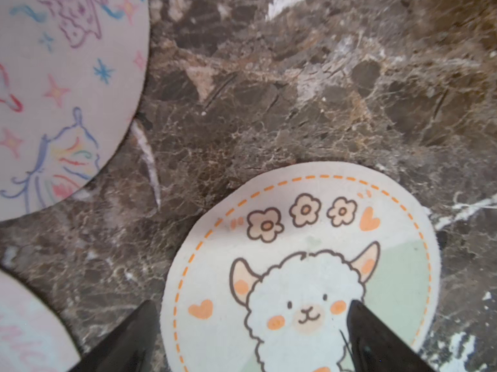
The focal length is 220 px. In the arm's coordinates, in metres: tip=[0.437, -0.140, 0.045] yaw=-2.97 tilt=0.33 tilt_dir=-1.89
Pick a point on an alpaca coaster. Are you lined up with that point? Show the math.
Alpaca coaster: pixel (303, 280)
Where the gripper would land: (245, 272)
Offset right in the image ≈ 0.035 m
Offset up in the image ≈ -0.008 m
Image right, in the arm's axes = (cos(yaw), sin(yaw)) = (cos(-2.97), sin(-2.97)) = (-0.985, -0.171)
Image up, in the arm's axes = (-sin(yaw), cos(yaw)) = (0.171, -0.985)
Move = offset right * image right + offset up * image up = 0.035 * (-0.985, -0.171) + (-0.008) * (0.171, -0.985) = (-0.036, 0.002) m
New position = tip + move = (0.437, -0.140) + (-0.036, 0.002) = (0.401, -0.138) m
Distance to move = sqrt((-0.036)^2 + 0.002^2) = 0.036 m
Lined up (within 0.02 m)? 0.036 >= 0.02, so no
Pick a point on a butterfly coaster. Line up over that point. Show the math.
Butterfly coaster: pixel (31, 95)
Where the gripper would land: (245, 272)
Offset right in the image ≈ -0.090 m
Offset up in the image ≈ 0.088 m
Image right, in the arm's axes = (cos(yaw), sin(yaw)) = (cos(-2.97), sin(-2.97)) = (-0.985, -0.171)
Image up, in the arm's axes = (-sin(yaw), cos(yaw)) = (0.171, -0.985)
Move = offset right * image right + offset up * image up = -0.090 * (-0.985, -0.171) + 0.088 * (0.171, -0.985) = (0.104, -0.071) m
New position = tip + move = (0.437, -0.140) + (0.104, -0.071) = (0.541, -0.211) m
Distance to move = sqrt(0.104^2 + (-0.071)^2) = 0.126 m
Lined up already (within 0.02 m)? 0.126 >= 0.02, so no
